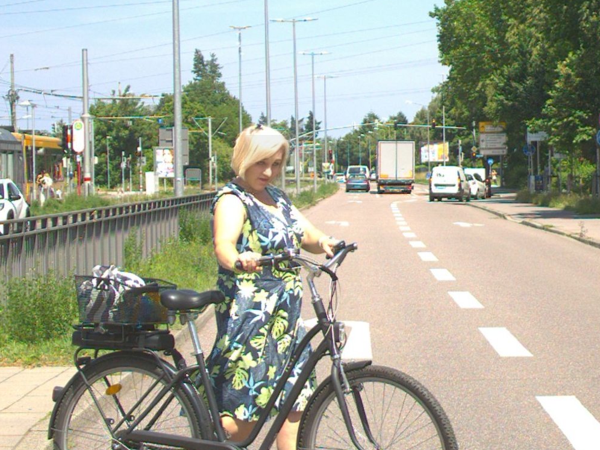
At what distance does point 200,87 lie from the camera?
41827 mm

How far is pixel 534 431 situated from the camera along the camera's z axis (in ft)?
38.6

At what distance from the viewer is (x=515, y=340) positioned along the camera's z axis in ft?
59.4

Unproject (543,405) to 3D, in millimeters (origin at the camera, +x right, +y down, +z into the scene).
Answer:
(1549, 1147, 13135)

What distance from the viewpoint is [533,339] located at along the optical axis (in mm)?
18234

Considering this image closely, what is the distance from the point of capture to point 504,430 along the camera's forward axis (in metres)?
11.9

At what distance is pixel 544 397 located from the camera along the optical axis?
1350cm

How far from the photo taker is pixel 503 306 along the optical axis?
22.7 meters

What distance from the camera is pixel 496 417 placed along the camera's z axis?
41.1 ft

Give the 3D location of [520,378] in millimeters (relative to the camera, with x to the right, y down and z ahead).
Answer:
(1612, 1109, 15028)

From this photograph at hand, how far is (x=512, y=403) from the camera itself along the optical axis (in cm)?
1324
